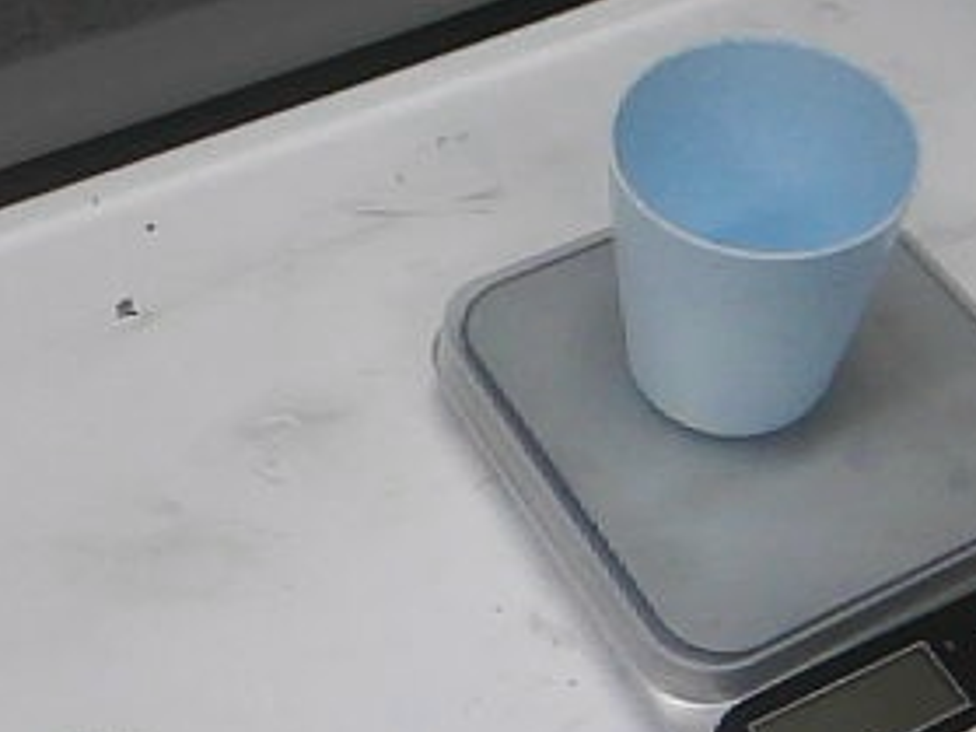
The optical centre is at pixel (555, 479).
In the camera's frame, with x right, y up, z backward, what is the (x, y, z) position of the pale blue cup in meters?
0.054, 0.083, -0.440
